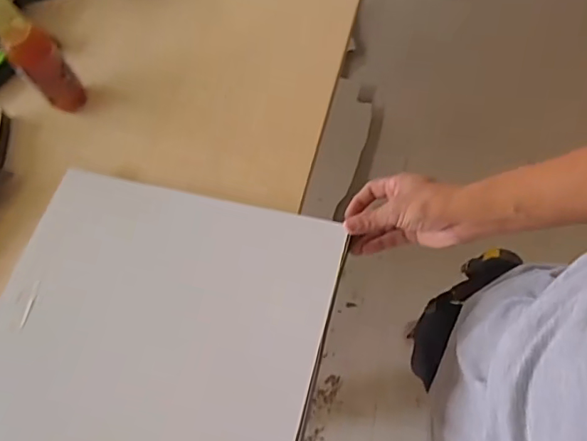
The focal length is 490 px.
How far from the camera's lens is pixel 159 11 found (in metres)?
0.69

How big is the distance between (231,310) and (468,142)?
146.3 cm

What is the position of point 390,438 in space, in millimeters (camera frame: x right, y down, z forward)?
(227, 508, 1172)

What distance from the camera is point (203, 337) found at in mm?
636

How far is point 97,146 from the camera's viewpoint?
1.988ft

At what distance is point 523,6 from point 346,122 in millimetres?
831

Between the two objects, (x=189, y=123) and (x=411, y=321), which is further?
(x=411, y=321)

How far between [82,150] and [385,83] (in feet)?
4.22

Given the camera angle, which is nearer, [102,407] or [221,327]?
[102,407]

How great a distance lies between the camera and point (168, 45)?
66.0cm

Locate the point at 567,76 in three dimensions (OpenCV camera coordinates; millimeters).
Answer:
(987, -519, 1796)

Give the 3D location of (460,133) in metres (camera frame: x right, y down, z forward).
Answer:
(0.621, -0.324, 1.847)

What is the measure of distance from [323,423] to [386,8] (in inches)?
51.34

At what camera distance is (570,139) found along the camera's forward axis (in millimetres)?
1840

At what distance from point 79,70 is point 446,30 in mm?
1469

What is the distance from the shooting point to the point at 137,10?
69.0cm

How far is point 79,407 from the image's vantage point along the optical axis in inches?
22.02

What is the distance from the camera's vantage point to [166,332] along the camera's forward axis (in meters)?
0.63

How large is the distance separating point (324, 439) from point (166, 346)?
68.9 centimetres

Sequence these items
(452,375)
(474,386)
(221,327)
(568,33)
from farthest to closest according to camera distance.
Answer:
1. (568,33)
2. (221,327)
3. (452,375)
4. (474,386)

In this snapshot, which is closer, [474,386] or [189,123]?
[474,386]

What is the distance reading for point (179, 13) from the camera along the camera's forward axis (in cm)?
68.6

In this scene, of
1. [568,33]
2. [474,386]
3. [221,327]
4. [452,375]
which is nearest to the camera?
[474,386]
